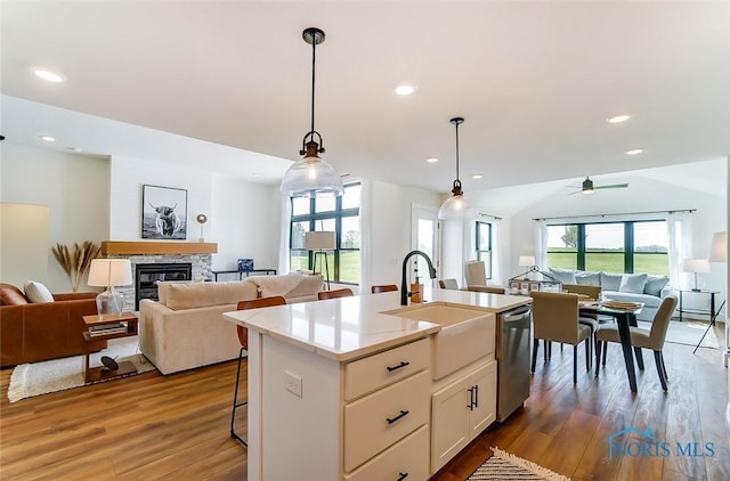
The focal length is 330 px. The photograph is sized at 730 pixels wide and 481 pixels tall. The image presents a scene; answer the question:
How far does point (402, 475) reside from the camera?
59.6 inches

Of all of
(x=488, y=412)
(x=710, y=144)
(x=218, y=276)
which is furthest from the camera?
(x=218, y=276)

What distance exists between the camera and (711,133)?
310cm

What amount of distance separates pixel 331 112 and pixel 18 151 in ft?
19.4

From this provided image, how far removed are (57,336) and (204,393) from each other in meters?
2.06

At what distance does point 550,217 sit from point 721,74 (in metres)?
6.69

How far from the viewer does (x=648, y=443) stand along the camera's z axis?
2189 millimetres

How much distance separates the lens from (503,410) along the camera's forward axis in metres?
2.34

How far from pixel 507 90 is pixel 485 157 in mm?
1806

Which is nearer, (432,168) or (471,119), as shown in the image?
(471,119)

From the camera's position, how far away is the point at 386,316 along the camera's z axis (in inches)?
74.7

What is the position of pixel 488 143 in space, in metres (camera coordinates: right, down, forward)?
(1.31, -1.03, 3.50)

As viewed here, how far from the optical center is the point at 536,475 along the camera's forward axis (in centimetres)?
187

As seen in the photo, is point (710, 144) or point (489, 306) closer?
point (489, 306)

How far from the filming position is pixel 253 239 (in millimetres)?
8180

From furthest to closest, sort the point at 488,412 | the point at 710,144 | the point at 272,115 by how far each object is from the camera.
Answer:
the point at 710,144
the point at 272,115
the point at 488,412

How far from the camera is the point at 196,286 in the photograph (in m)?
3.45

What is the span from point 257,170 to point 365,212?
275 cm

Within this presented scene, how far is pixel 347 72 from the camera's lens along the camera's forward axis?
2.09m

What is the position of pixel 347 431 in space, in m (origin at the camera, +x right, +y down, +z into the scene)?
(-0.07, 0.73, 1.27)

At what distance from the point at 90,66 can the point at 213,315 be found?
7.71ft

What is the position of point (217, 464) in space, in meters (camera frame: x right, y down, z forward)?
(-0.87, 1.32, 1.95)

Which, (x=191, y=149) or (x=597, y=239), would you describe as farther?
(x=597, y=239)
